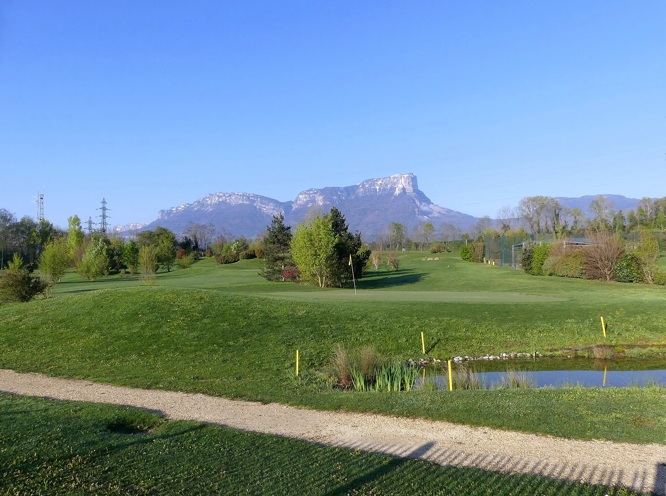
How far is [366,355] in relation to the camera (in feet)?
46.5

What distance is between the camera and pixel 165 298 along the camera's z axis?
22.2 meters

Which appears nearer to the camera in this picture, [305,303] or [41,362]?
[41,362]

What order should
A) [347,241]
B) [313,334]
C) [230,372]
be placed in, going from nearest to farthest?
[230,372]
[313,334]
[347,241]

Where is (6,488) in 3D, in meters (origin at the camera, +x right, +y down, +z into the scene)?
(-3.87, 2.84, 5.61)

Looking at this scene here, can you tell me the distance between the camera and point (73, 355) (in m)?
16.3

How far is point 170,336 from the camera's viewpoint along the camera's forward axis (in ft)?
58.5

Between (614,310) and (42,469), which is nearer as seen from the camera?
(42,469)

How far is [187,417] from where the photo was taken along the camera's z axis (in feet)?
31.2

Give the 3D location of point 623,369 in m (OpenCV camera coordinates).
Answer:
(10.07, 4.23, 16.44)

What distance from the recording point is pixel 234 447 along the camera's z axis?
7.52 metres

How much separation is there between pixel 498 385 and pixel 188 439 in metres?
9.17

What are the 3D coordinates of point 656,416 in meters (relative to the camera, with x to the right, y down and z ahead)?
(6.15, 3.21, 9.01)

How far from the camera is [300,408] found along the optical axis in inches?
410

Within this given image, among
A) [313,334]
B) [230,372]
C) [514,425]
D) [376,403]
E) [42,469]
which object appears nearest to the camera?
[42,469]

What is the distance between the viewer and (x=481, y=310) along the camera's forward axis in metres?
22.7

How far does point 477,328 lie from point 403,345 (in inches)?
156

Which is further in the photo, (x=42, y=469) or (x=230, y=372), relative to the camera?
(x=230, y=372)

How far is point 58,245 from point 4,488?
6890cm

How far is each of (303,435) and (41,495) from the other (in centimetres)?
415

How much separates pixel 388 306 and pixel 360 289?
16.1m

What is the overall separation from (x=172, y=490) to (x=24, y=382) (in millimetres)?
9679

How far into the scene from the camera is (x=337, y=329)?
63.1ft
